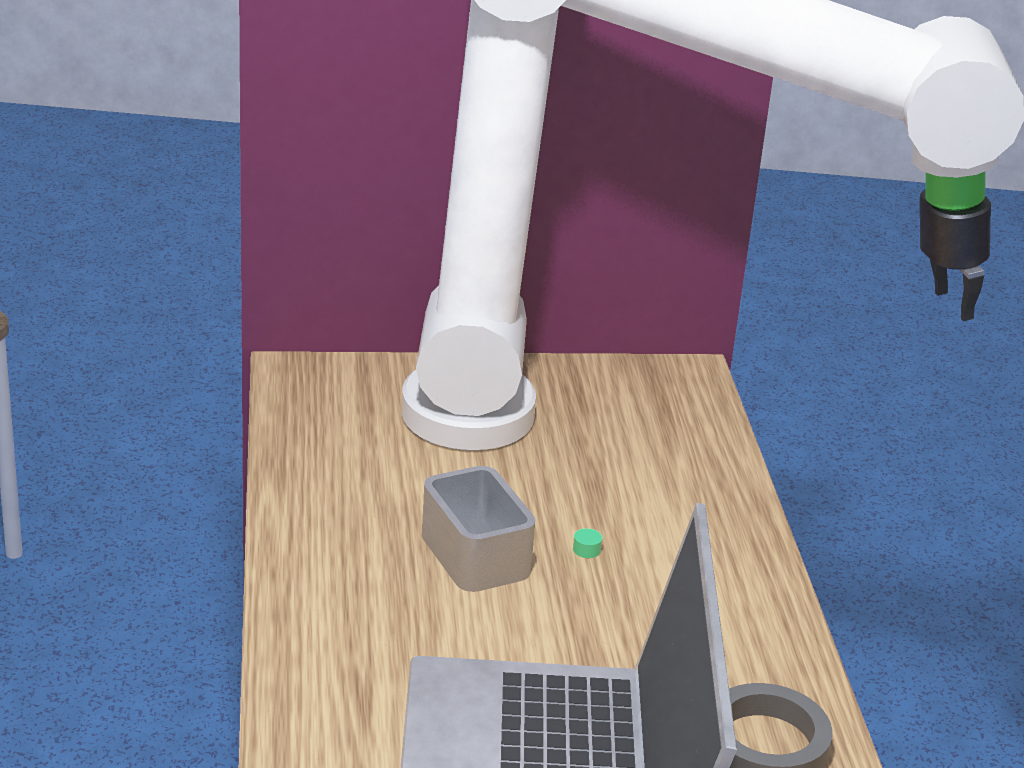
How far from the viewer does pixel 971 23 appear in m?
1.826

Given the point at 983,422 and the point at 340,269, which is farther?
the point at 983,422

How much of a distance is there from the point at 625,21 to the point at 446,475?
46.1cm

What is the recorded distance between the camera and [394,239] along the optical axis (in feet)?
6.800

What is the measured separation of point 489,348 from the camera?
6.327 ft

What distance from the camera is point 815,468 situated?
145.72 inches

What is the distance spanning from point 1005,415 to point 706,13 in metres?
2.359

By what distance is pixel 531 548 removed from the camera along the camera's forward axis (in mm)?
1787

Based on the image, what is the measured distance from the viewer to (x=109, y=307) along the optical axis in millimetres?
4056

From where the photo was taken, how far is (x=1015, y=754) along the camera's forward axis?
3.027 m

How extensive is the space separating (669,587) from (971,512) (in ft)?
6.967

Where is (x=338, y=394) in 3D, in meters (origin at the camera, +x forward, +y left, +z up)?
(2.062, 0.187, -0.011)

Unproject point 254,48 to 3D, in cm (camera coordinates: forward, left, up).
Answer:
(194.3, 26.2, 34.2)

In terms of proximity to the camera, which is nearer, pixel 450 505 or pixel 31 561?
pixel 450 505

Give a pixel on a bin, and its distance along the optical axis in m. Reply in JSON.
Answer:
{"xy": [478, 514], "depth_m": 1.873}

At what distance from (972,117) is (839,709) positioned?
0.558 meters

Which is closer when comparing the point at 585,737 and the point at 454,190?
the point at 585,737

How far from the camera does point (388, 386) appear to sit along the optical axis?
2.083 meters
